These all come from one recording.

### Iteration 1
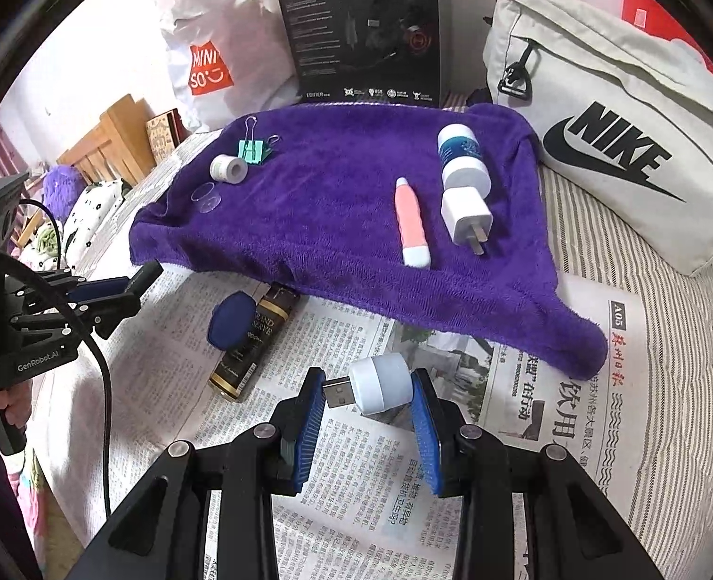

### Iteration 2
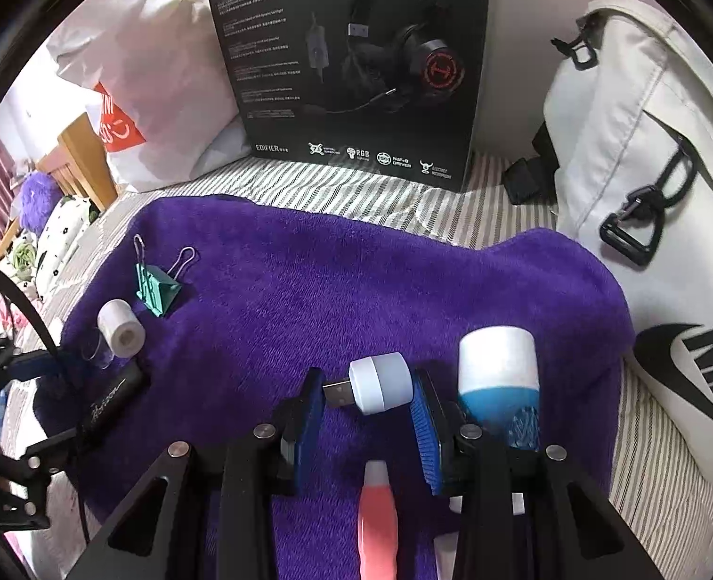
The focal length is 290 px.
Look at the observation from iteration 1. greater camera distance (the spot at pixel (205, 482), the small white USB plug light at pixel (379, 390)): small white USB plug light at pixel (379, 390)
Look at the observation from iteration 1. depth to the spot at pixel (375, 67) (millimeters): 298
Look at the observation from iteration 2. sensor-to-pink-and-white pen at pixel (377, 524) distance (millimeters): 87
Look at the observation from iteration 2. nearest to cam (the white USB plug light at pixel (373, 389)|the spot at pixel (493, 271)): white USB plug light at pixel (373, 389)
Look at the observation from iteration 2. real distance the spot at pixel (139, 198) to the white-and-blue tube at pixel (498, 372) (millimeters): 400
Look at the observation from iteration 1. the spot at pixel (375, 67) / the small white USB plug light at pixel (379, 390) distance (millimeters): 383
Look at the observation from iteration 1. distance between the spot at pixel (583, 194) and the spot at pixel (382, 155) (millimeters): 202
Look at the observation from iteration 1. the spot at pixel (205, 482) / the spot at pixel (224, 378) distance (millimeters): 96
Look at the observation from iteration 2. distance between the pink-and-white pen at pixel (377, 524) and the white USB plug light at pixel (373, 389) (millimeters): 58
